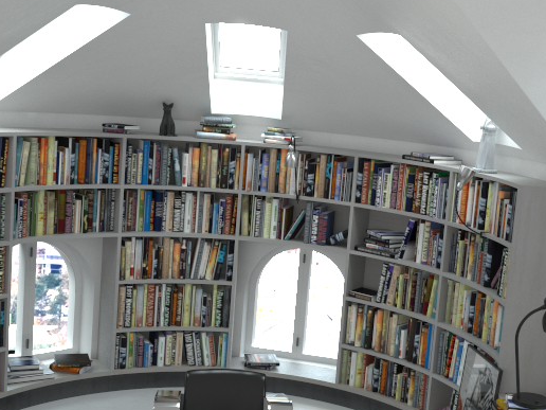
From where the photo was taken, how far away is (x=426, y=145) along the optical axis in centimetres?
735

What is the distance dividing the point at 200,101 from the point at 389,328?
2.35 m

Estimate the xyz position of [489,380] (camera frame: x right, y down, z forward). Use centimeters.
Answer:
(142, 115, 605)

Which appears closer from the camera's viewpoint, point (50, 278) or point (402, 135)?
point (402, 135)

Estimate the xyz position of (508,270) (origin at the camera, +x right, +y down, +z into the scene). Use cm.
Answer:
(152, 42, 595)

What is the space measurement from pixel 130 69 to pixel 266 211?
1.58m

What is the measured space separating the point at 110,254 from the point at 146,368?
97 centimetres

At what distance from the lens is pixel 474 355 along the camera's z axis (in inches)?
250

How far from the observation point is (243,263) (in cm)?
806

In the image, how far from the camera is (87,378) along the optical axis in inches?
295

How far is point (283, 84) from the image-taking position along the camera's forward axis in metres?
7.71

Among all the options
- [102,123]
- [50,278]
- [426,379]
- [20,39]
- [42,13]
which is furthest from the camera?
[50,278]

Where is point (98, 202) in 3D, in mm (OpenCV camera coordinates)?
(-1336, -16, 7412)

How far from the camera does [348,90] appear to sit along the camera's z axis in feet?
23.2

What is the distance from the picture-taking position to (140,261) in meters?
7.59

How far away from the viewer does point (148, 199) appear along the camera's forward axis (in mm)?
7582

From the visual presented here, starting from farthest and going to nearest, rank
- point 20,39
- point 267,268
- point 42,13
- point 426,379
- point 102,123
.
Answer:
point 267,268 → point 102,123 → point 426,379 → point 20,39 → point 42,13

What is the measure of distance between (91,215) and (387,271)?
7.64 feet

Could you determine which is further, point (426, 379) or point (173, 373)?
point (173, 373)

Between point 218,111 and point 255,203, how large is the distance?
0.81 meters

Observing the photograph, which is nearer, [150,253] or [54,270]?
[150,253]

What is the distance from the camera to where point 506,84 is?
4591 millimetres

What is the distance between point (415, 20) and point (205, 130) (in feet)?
9.98
